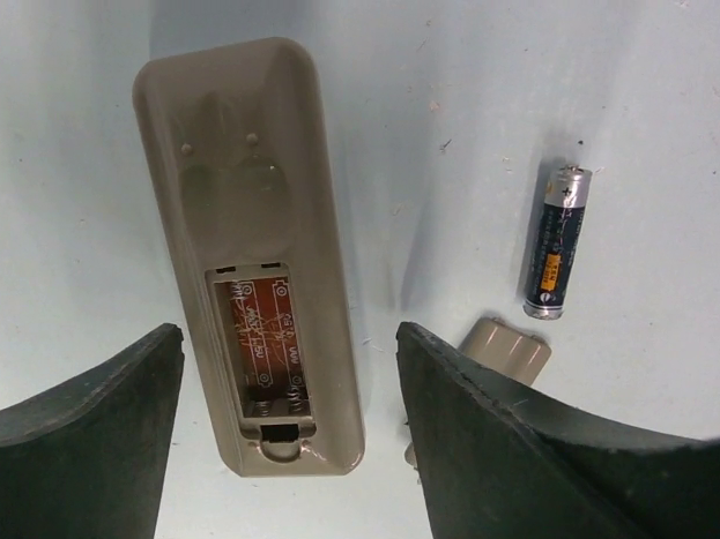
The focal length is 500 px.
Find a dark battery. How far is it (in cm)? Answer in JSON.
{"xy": [568, 185], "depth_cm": 12.9}
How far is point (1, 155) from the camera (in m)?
0.16
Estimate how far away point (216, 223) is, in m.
0.13
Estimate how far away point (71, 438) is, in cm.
7.1
